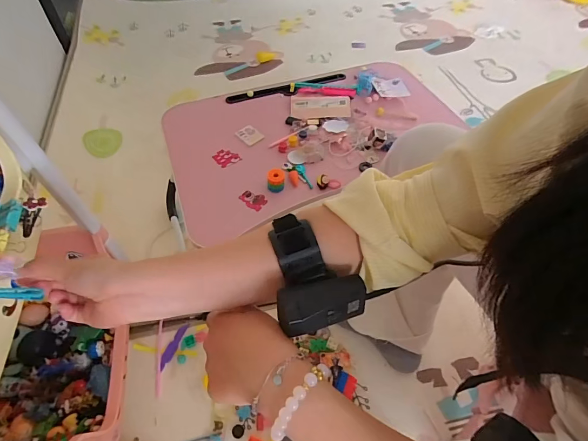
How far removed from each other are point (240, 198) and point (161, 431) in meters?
0.45

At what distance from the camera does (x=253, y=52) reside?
4.265ft

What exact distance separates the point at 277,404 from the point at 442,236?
16.6 cm

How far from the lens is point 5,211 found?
0.32 meters

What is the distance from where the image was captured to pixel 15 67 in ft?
4.01

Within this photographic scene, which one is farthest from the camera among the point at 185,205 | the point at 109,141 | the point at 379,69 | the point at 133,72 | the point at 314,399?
the point at 133,72

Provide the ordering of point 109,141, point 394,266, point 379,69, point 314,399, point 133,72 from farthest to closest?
point 133,72 > point 109,141 > point 379,69 > point 394,266 > point 314,399

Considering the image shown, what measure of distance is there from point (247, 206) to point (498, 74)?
3.822 feet

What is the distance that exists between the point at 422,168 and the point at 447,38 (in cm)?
135.6

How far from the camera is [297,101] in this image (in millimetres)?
747

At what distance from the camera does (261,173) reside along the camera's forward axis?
630mm

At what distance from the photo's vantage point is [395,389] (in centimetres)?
67.4

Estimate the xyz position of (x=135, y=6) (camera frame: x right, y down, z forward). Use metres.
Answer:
(-0.718, -0.968, 1.501)

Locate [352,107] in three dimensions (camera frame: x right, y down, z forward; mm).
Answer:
(122, -240, 745)

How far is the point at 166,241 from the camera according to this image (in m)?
0.83

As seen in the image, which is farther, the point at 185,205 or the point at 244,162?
the point at 244,162

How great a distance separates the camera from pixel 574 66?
135.3 cm

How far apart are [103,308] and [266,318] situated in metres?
0.14

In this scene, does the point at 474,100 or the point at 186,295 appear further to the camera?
the point at 474,100

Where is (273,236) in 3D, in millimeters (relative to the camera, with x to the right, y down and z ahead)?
(-18, 14, 287)

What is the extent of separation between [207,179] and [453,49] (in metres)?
1.20

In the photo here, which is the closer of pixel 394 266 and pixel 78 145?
pixel 394 266

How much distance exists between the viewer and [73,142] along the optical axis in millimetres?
1151
